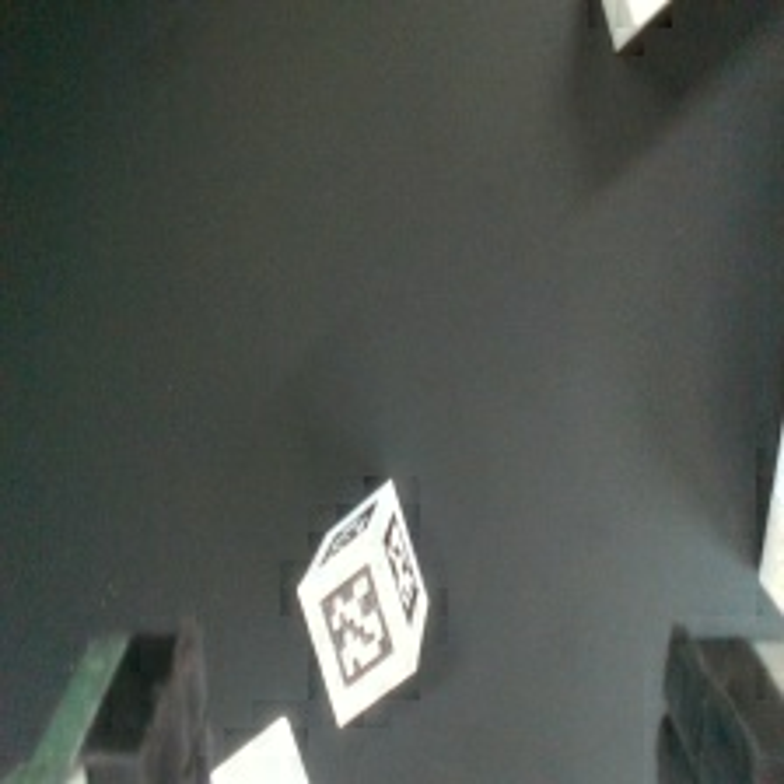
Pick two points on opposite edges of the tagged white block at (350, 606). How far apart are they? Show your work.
Actual size ≈ 4.1 cm
Edge pixels: (309, 619), (420, 586)
Size in pixels = √((420 − 309)² + (619 − 586)²) = 116 px
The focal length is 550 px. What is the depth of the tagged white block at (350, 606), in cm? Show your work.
Distance from the camera = focal length × actual size / size in pixels = 550 × 4.1 / 116 = 19.4 cm
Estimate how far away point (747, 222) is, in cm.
17.5
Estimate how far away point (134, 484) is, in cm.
23.0
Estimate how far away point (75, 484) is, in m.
0.235
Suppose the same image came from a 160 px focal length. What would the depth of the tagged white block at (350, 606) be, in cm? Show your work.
Distance from the camera = focal length × actual size / size in pixels = 160 × 4.1 / 116 = 5.7 cm
